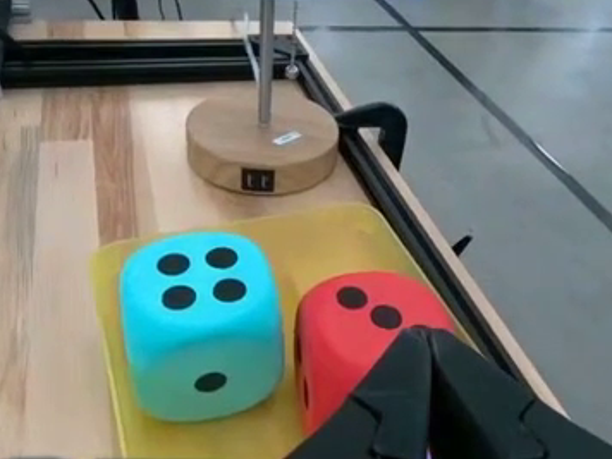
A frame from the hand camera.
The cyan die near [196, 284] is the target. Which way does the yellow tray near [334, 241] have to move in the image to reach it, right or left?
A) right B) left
B
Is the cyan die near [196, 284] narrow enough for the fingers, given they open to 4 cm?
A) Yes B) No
B
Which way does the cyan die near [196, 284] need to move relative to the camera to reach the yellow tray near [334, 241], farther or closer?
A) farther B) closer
A
